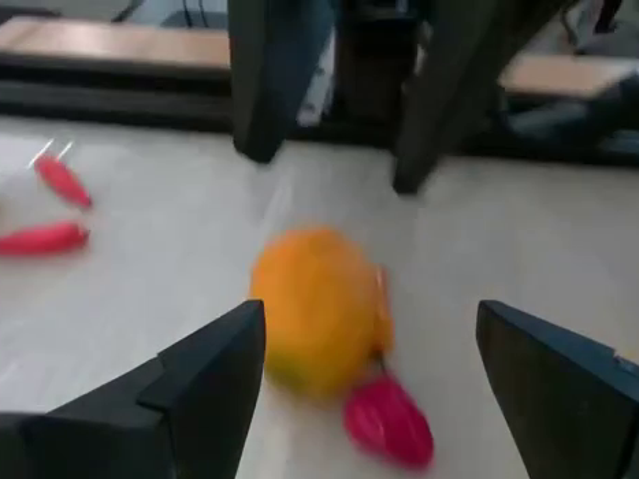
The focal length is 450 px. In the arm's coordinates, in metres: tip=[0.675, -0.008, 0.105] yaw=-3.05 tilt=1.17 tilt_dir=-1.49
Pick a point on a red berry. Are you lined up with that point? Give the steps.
Red berry: pixel (387, 419)
Where the gripper would land if it went straight down: (356, 465)
Offset right in the picture: about 0.011 m
Offset up in the picture: about 0.010 m
Picture right, in the arm's axes = (cos(yaw), sin(yaw)) = (cos(-3.05), sin(-3.05)) = (-0.996, -0.091)
Picture up, in the arm's axes = (-sin(yaw), cos(yaw)) = (0.091, -0.996)
Move = offset right * picture right + offset up * picture up = 0.011 * (-0.996, -0.091) + 0.010 * (0.091, -0.996) = (-0.010, -0.011) m
Target = tip + move = (0.675, -0.008) + (-0.010, -0.011) = (0.665, -0.019) m
Distance to move = sqrt((-0.010)^2 + (-0.011)^2) = 0.015 m
Lined up (within 0.02 m)? 0.015 < 0.02, so yes
